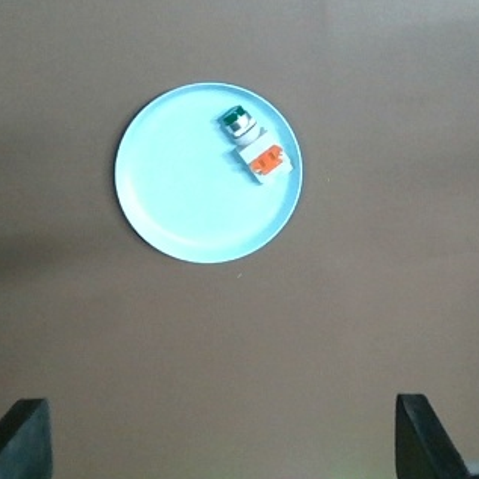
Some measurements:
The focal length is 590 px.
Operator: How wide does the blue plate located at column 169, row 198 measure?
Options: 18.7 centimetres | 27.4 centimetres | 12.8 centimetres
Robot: 18.7 centimetres
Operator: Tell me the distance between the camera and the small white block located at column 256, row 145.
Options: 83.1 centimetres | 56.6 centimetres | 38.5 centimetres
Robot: 56.6 centimetres
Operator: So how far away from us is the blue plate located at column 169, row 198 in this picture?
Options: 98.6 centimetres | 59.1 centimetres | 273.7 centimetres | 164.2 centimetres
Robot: 59.1 centimetres
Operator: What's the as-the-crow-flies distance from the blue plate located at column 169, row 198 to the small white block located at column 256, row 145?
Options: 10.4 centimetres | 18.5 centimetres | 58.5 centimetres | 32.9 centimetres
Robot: 10.4 centimetres
